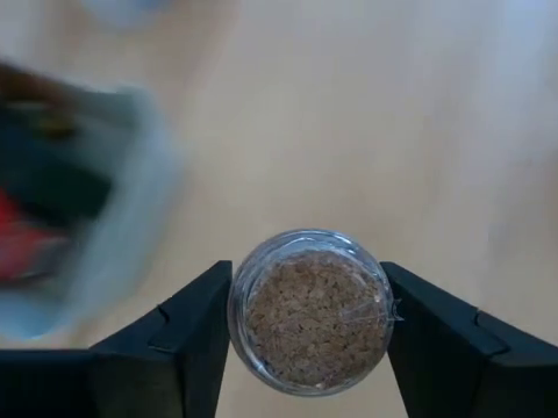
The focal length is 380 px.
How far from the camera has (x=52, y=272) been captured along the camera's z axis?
0.246 m

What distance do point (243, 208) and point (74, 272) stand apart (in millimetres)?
123

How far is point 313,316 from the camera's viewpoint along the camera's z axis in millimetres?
84

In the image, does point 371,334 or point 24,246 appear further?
point 24,246

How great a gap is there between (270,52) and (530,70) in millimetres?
195

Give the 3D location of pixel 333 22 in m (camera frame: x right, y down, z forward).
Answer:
(0.041, -0.142, 0.288)

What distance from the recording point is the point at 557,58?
0.939 ft

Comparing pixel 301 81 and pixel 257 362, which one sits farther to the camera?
pixel 301 81

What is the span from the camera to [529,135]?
0.276 metres

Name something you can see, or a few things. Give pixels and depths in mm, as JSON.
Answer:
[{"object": "small round jar", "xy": [312, 312], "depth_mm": 84}]

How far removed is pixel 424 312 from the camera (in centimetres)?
7.5

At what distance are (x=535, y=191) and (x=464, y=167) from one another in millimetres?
52

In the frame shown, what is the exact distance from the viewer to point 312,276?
0.084m

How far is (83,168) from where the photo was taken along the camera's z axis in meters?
0.224

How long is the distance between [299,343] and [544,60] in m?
0.313

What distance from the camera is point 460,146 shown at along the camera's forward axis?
0.898 feet

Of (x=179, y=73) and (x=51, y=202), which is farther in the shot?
(x=179, y=73)

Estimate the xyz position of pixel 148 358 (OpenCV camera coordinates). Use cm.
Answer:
(-1.8, 2.1, 5.2)
